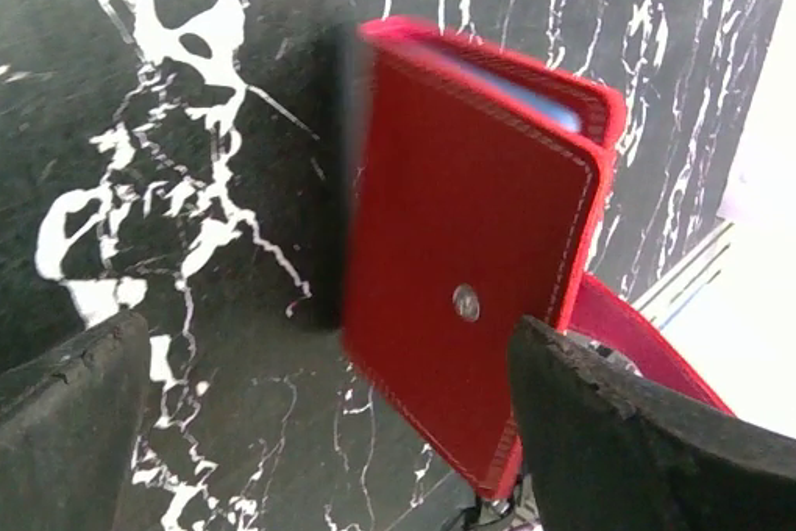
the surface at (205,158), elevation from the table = 0.0 inches
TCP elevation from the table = 1.7 inches
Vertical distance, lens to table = 5.1 inches
